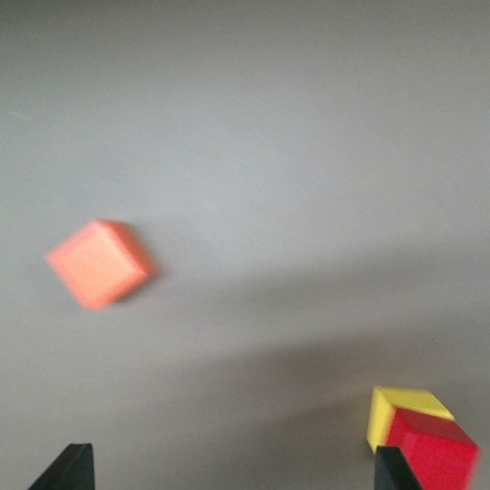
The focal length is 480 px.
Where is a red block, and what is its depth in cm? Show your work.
Pixel: (441, 454)
Opposite edges: (387, 443), (473, 470)
Size in pixels = √((473 - 387)² + (470 - 443)²) = 90 px
Real size ≈ 6.1 cm
Distance = focal length · real size / size in pixels = 480 · 6.1 / 90 = 32.5 cm
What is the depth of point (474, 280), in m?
0.402
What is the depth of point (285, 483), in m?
0.420
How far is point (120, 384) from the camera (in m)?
0.409
